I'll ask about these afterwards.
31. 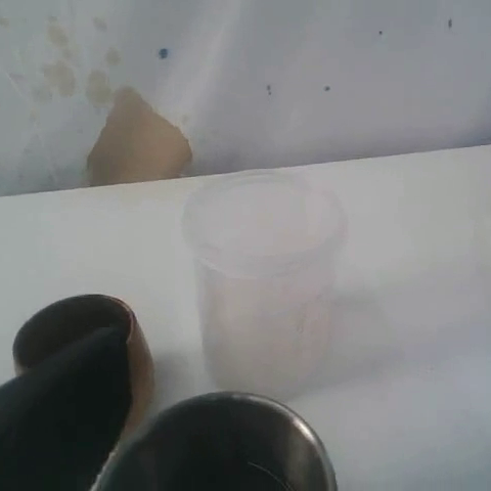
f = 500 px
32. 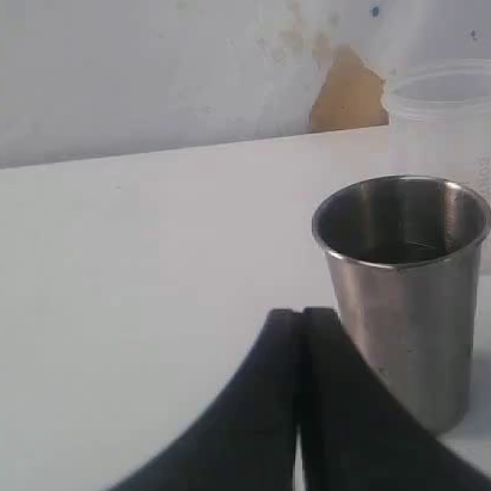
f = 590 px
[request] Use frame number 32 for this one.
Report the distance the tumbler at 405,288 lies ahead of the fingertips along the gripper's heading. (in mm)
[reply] 134
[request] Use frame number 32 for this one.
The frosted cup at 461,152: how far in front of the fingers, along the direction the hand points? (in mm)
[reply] 288
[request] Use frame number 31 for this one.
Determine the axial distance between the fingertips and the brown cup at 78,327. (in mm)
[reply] 193
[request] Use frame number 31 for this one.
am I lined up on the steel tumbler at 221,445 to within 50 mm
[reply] no
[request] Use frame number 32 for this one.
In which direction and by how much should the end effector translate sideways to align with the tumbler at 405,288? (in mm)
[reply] right: 51
